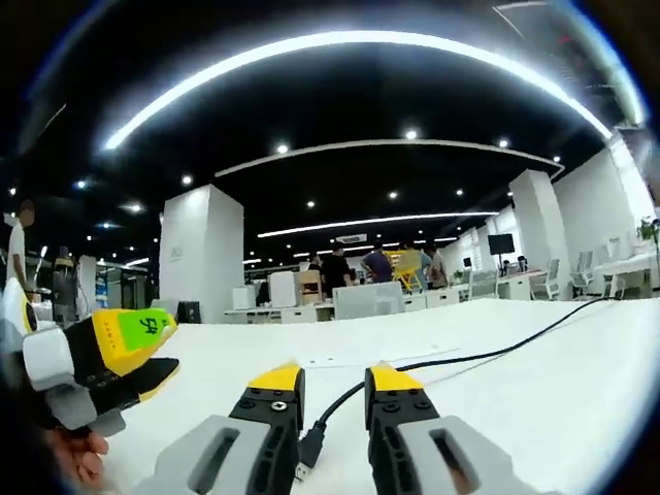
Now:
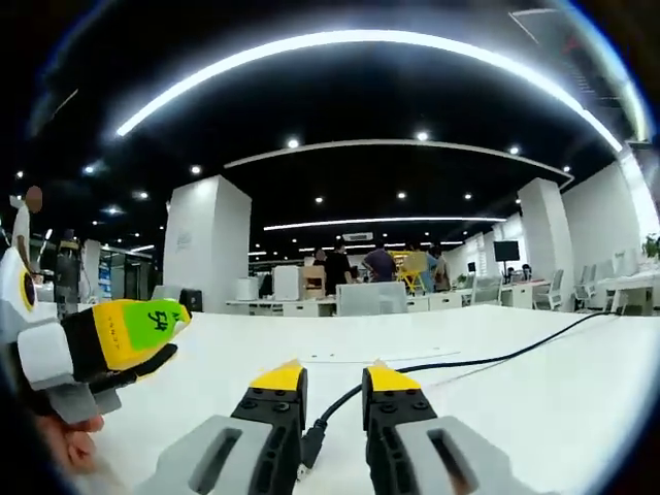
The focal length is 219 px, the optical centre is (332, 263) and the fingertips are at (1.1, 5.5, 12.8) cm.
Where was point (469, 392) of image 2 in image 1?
[468, 387]
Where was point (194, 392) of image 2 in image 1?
[191, 404]
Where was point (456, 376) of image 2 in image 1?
[455, 373]
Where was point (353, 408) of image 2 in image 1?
[351, 409]
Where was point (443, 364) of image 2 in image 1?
[440, 362]
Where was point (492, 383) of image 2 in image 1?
[491, 376]
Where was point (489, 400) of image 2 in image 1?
[489, 396]
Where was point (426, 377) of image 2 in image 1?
[426, 375]
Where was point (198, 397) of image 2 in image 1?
[199, 408]
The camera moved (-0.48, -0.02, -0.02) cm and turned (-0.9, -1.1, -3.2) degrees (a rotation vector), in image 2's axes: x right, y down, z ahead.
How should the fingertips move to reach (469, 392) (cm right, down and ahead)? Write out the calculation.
In image 1: (468, 387)
Lens distortion: too large to triangulate
Estimated depth ≈ 18.7 cm
Right of the camera ≈ 16.2 cm
Down from the camera ≈ 15.3 cm
Offset = (right, down, depth) − fingertips = (16.2, 15.3, 18.7) − (1.1, 5.5, 12.8) = (15.1, 9.8, 5.9) cm
Between the fingers? no
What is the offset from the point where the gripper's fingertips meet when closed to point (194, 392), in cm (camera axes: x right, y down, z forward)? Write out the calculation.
In image 1: (191, 404)
Lens distortion: too large to triangulate
Estimated depth ≈ 20.2 cm
Right of the camera ≈ -17.9 cm
Down from the camera ≈ 16.7 cm
Offset = (right, down, depth) − fingertips = (-17.9, 16.7, 20.2) − (1.1, 5.5, 12.8) = (-19.0, 11.2, 7.4) cm
Between the fingers? no
